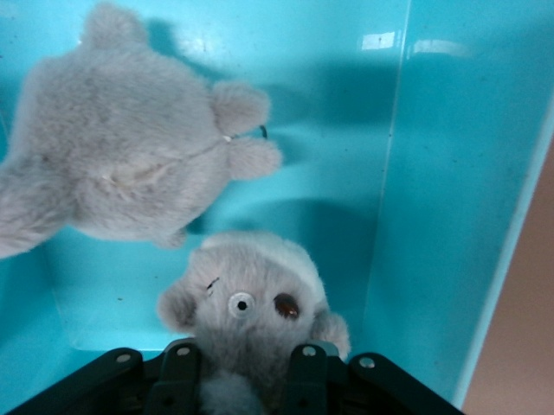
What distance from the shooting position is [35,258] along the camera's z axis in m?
0.210

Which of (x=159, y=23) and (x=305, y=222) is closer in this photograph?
(x=159, y=23)

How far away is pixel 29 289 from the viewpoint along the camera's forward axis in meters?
0.206

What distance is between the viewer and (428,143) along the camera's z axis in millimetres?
159

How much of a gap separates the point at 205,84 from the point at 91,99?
1.79 inches

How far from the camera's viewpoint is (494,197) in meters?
0.117

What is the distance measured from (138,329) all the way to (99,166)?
0.164m

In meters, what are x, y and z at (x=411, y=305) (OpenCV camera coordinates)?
(0.070, 0.050, 0.177)

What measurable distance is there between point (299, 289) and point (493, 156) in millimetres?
84

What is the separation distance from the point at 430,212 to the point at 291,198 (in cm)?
8.1

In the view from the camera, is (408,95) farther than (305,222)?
No

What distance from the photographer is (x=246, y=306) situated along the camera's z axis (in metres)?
0.120

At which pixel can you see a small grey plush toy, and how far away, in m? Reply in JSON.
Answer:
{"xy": [251, 303], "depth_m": 0.120}

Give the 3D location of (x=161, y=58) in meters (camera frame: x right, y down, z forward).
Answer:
(-0.049, -0.063, 0.137)

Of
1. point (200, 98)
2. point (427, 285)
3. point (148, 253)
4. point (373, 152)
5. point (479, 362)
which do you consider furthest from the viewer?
point (479, 362)

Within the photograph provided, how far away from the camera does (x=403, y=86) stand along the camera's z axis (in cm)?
18.0

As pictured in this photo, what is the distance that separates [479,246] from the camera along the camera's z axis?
0.410 feet

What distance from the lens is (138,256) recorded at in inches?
8.63
